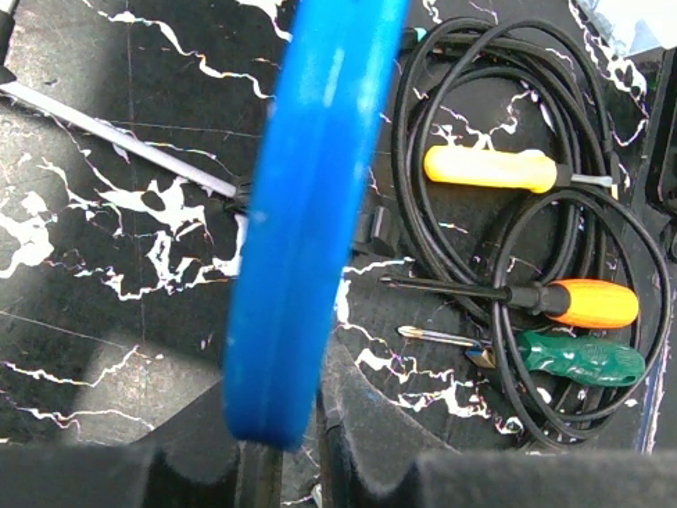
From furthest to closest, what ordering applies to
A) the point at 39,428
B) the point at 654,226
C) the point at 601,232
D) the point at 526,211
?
the point at 654,226 → the point at 601,232 → the point at 526,211 → the point at 39,428

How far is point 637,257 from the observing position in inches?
15.98

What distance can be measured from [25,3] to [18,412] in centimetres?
13.9

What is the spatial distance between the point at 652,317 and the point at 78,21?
388 millimetres

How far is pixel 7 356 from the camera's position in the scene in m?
0.191

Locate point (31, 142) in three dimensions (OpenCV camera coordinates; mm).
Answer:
(-105, -38, 199)

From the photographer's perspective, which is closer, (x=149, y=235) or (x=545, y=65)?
(x=149, y=235)

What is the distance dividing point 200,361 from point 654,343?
287mm

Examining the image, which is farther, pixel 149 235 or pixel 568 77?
pixel 568 77

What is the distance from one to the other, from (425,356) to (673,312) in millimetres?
233

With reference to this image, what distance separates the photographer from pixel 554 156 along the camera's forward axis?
361 millimetres

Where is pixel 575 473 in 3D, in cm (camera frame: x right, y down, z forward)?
(1.3, 1.2, 3.4)

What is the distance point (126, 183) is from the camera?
21.7 cm

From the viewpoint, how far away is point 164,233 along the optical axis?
224 millimetres

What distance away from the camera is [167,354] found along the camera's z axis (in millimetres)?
222

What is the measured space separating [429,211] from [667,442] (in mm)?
267

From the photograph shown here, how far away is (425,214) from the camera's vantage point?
29.0cm

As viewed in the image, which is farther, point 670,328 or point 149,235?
point 670,328

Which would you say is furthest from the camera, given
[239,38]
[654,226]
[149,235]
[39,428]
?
[654,226]

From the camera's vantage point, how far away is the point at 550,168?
1.038 feet

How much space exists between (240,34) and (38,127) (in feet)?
0.298

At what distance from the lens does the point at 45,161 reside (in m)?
0.201

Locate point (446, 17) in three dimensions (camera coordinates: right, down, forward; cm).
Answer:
(5.5, -12.2, 31.4)
